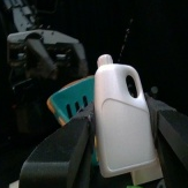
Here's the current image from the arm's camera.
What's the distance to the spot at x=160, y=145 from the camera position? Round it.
About 12cm.
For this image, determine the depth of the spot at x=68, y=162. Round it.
Approximately 8cm.
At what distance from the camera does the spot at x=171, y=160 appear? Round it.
Maybe 11cm.
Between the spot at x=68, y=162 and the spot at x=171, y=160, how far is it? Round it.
Just about 7cm.
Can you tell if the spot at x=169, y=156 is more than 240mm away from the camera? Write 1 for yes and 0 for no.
0
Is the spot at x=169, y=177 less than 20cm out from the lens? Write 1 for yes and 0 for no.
1
